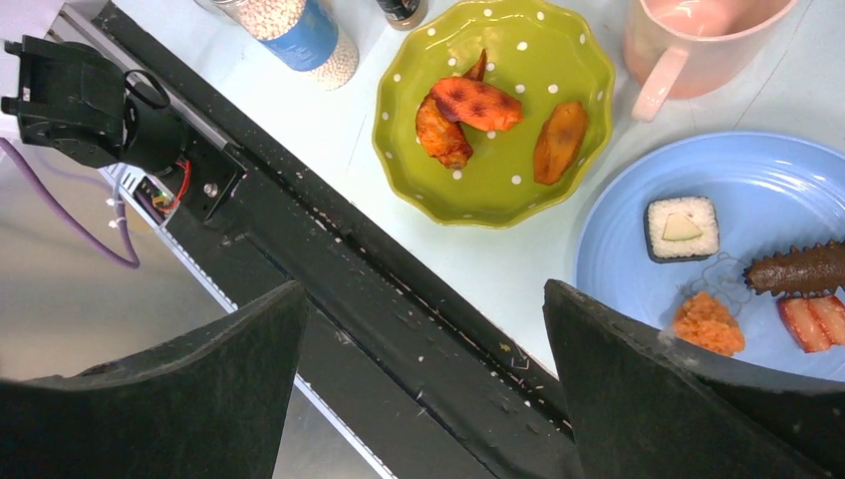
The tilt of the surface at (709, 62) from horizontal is 87°.
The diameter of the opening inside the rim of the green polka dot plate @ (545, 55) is 18.3 cm.
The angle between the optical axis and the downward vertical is 21°.
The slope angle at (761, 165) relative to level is 31°.
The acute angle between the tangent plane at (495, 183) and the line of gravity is 88°.
